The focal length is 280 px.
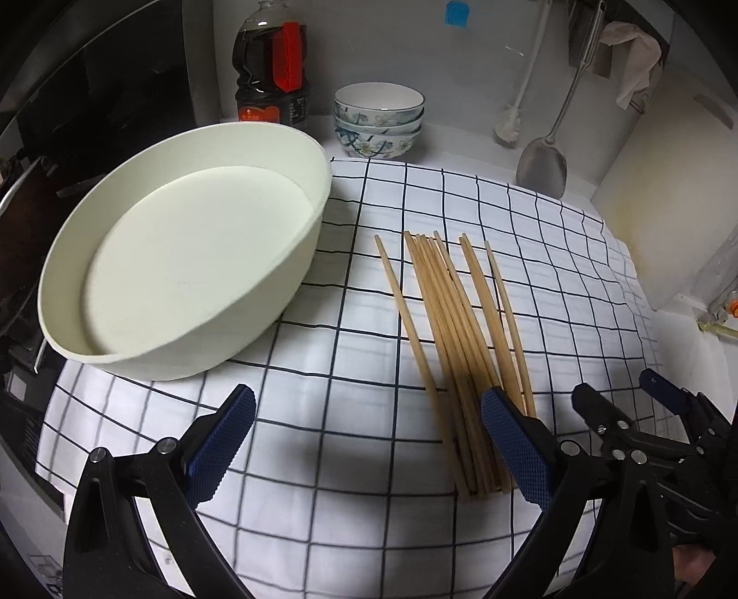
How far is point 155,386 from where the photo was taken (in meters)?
0.167

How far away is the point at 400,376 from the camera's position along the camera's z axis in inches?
7.90

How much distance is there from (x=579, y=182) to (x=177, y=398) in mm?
683

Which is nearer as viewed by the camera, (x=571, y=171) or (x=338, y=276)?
(x=338, y=276)

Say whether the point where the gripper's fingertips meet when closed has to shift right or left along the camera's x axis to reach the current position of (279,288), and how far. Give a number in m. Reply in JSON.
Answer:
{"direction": "left", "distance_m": 0.054}

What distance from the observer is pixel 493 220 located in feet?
1.023

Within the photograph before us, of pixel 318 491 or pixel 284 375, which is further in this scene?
pixel 284 375

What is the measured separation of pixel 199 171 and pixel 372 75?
27.8 cm

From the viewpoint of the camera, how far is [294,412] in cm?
17.7

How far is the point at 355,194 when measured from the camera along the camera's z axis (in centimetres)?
30.1

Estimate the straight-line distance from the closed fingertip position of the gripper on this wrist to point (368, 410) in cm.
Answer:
6.4

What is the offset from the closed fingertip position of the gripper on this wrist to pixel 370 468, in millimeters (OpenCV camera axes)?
(1, 69, 32)

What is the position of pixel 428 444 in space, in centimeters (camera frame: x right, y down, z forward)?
(4.0, 9.3, 17.5)

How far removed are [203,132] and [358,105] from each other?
0.194 meters

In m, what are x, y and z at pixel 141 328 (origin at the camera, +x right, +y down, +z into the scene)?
(-0.177, 0.016, 0.167)

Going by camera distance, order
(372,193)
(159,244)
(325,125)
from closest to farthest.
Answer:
(159,244), (372,193), (325,125)

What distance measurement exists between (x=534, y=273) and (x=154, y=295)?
37.5cm

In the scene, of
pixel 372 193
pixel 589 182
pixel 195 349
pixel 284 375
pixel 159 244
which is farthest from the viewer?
pixel 589 182

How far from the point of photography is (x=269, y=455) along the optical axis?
6.21 inches

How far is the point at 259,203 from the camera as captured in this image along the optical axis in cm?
25.1

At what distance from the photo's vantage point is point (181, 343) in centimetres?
11.8

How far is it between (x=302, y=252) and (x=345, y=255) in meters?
0.088

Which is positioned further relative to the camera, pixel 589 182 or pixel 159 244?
pixel 589 182

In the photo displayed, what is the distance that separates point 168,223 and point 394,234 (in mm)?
237

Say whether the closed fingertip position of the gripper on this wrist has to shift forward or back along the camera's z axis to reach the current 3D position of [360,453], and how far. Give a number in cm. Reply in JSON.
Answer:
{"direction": "forward", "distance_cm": 3.7}

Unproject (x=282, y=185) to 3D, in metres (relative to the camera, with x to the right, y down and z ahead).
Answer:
(-0.091, -0.129, 0.268)

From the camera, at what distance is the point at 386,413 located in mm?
185
